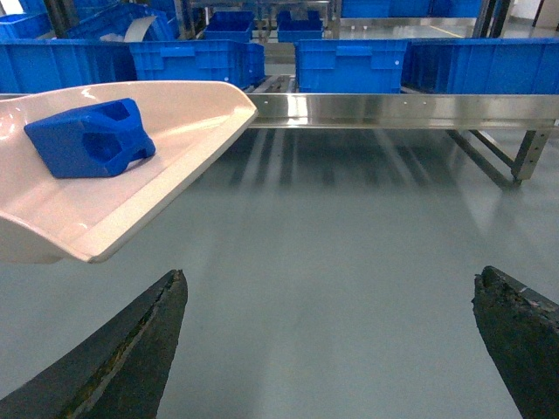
Find the depth of the surface at (440, 56). Round it.
Answer: about 111cm
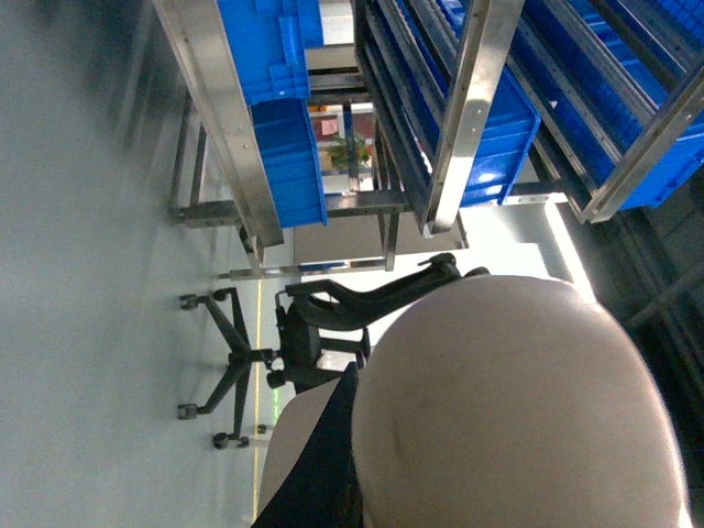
Find the depth of the surface at (468, 441). Round it.
Answer: about 7cm
